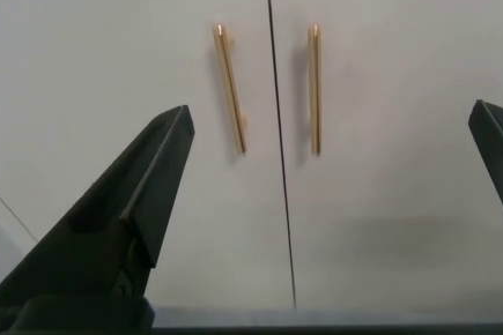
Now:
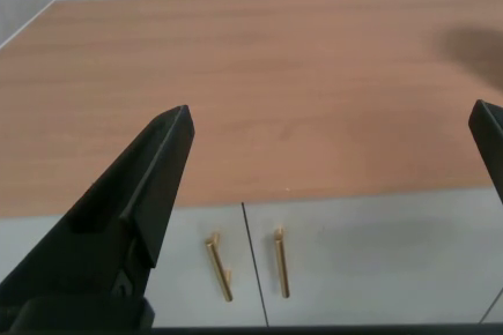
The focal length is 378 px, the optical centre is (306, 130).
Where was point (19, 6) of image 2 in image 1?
out of view
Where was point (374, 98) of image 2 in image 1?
out of view
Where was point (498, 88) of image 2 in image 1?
out of view
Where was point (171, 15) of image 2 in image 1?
out of view
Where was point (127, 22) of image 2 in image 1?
out of view
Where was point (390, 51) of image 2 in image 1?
out of view
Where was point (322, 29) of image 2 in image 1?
out of view
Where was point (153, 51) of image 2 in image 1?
out of view
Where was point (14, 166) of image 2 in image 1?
out of view
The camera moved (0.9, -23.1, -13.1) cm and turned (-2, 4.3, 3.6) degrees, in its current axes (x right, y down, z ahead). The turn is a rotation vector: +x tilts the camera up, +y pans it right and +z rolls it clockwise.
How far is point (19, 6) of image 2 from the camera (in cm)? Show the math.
Match in image 1: out of view, so can't triangulate
Depth ≈ 72.0 cm
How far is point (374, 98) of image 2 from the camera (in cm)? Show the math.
Match in image 1: out of view, so can't triangulate
Depth ≈ 53.3 cm
